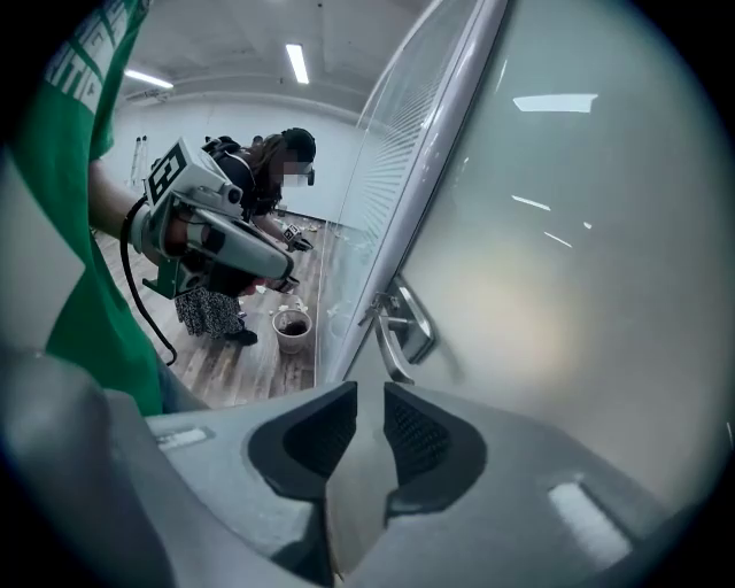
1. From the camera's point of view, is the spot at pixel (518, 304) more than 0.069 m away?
yes
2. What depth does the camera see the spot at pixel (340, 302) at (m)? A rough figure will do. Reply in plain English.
About 0.79 m from the camera.
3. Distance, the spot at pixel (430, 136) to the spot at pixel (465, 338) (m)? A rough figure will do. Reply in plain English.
That's roughly 0.35 m.
